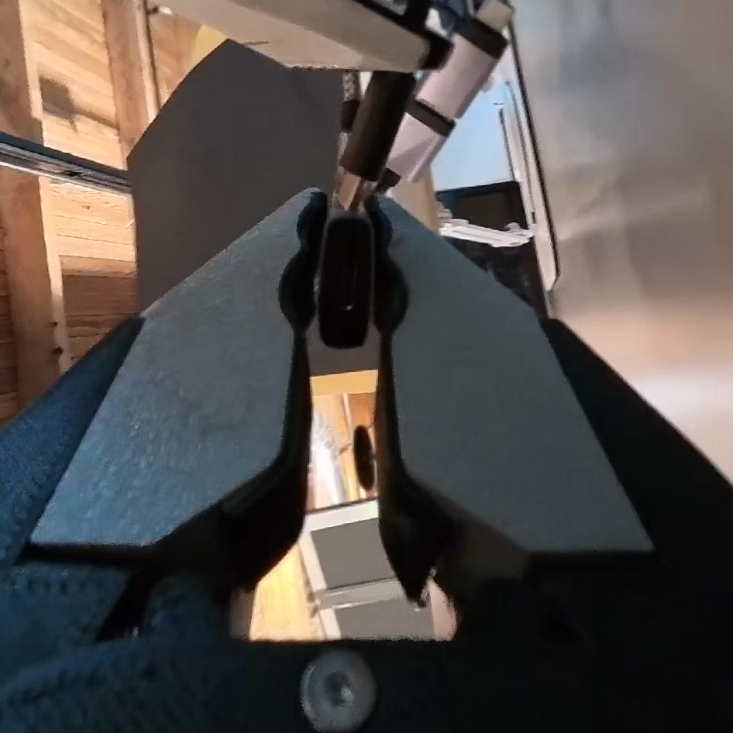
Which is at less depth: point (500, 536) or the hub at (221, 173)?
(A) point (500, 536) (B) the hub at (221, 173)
A
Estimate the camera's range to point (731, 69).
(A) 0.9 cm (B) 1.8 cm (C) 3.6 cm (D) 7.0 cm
D
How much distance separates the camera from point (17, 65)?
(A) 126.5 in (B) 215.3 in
A
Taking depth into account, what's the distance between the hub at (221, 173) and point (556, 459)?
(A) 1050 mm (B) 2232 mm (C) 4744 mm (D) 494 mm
D
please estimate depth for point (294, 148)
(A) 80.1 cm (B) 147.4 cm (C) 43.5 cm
C
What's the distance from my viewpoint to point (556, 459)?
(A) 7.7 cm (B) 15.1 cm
A
